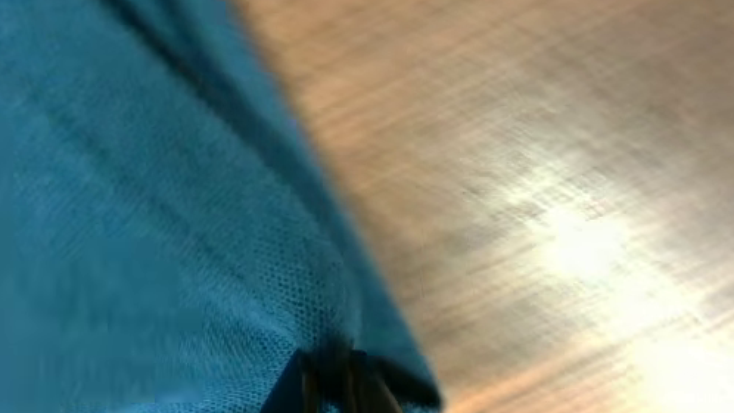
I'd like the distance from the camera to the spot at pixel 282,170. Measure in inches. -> ~3.4 in
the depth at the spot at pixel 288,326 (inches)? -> ~3.6 in
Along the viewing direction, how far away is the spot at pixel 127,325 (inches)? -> ~3.7 in
